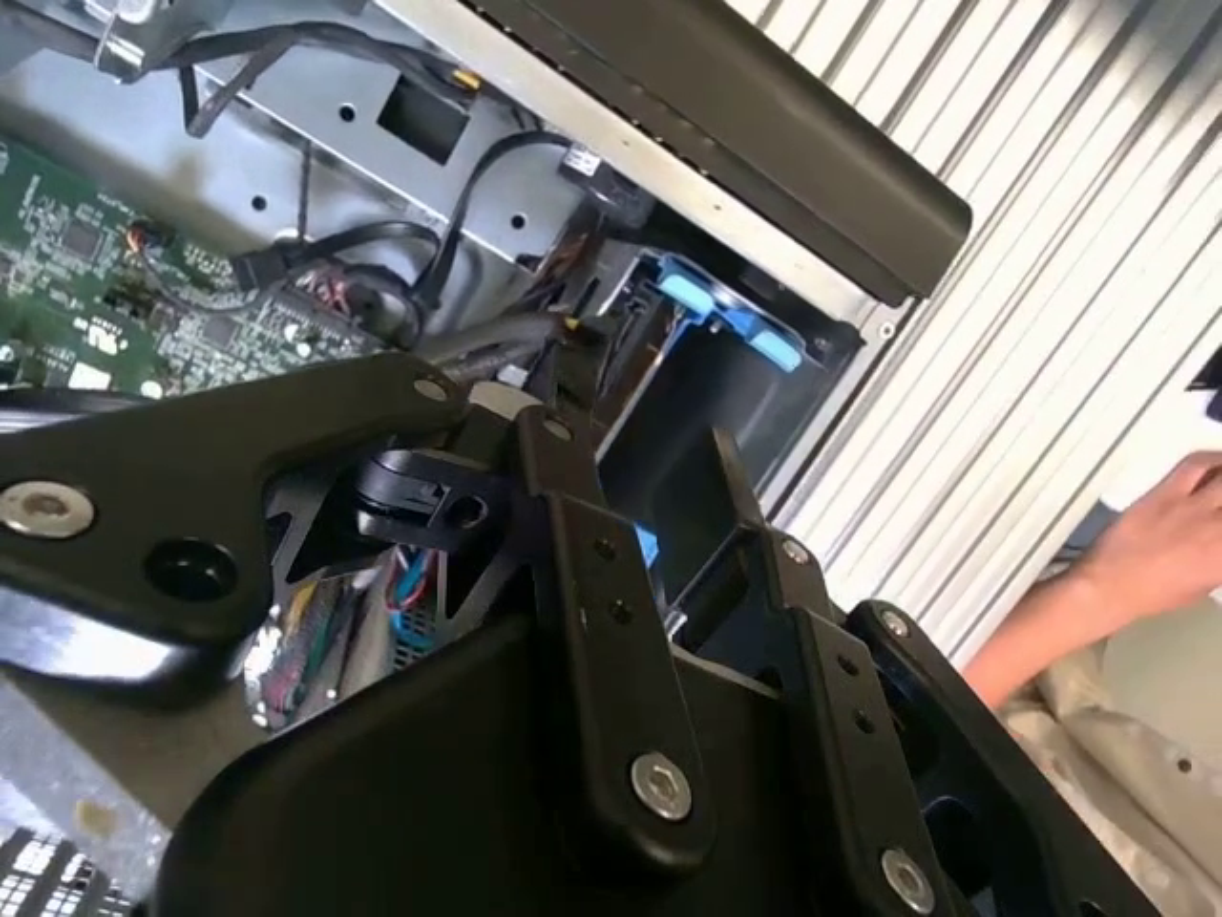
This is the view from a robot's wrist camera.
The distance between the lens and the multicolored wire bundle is 27.6 centimetres.
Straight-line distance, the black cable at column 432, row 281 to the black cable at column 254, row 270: 8.3 centimetres.
